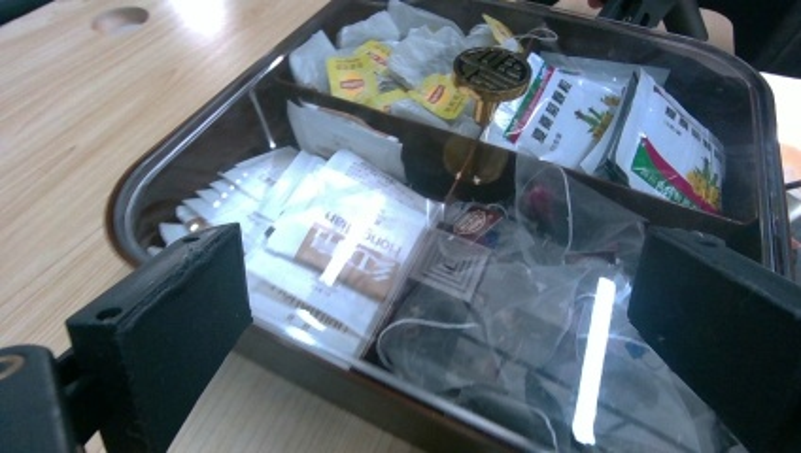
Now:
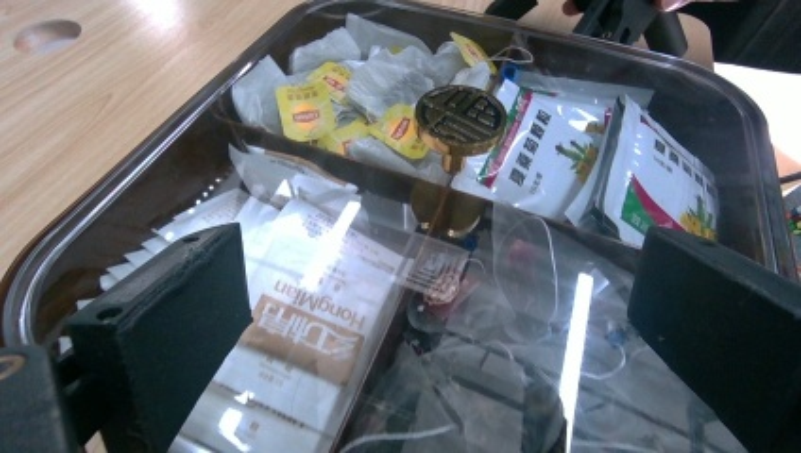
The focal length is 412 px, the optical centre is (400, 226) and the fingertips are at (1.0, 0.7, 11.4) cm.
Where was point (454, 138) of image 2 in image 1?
[485, 86]
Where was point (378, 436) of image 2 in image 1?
[415, 320]
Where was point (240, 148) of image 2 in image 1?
[297, 103]
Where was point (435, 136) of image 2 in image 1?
[469, 87]
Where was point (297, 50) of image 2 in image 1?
[345, 28]
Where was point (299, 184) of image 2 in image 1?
[347, 135]
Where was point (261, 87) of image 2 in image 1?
[315, 56]
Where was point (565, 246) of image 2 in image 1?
[580, 190]
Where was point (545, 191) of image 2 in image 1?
[563, 149]
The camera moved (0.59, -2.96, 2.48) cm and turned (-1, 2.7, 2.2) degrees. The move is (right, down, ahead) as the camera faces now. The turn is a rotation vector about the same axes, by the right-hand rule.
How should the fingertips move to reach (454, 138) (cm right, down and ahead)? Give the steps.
Same point in image 1: (485, 86)
Lens distortion: small
Without the rotation = (485, 86) rotated by (1, -2.7, -2.2) degrees = (460, 76)
Disparity in y = 76 - 138 = -62 px
Pixels from centre = 76 - 226 = -150 px
Depth = (focal length · move down - pixels from centre · move ahead) / disparity = (412 · (-2.96) - (-150) · 2.48) / (-62) = (-1219.52 - (-372)) / (-62) = -847.52 / (-62) = 13.7 cm
Right of the camera = (x - centre x) · depth / focal length = (454 - 400) · 13.7 / 412 = 1.8 cm
Down from the camera = (y - centre y) · depth / focal length = (138 - 226) · 13.7 / 412 = -2.9 cm
Offset = (right, down, depth) - fingertips = (1.8, -2.9, 13.7) - (1.0, 0.7, 11.4) = (0.8, -3.6, 2.3) cm
Would the fingertips close on that exact spot? no
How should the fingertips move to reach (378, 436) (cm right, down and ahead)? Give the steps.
Same point in image 1: (415, 320)
Lens distortion: small
Without the rotation = (415, 320) rotated by (1, -2.7, -2.2) degrees = (399, 312)
Disparity in y = 312 - 436 = -124 px
Pixels from centre = 312 - 226 = 86 px
Depth = (focal length · move down - pixels from centre · move ahead) / disparity = (412 · (-2.96) - 86 · 2.48) / (-124) = (-1219.52 - 213.28) / (-124) = -1432.8 / (-124) = 11.6 cm
Right of the camera = (x - centre x) · depth / focal length = (378 - 400) · 11.6 / 412 = -0.6 cm
Down from the camera = (y - centre y) · depth / focal length = (436 - 226) · 11.6 / 412 = 5.9 cm
Offset = (right, down, depth) - fingertips = (-0.6, 5.9, 11.6) - (1.0, 0.7, 11.4) = (-1.6, 5.2, 0.2) cm
Would the fingertips close on that exact spot? no
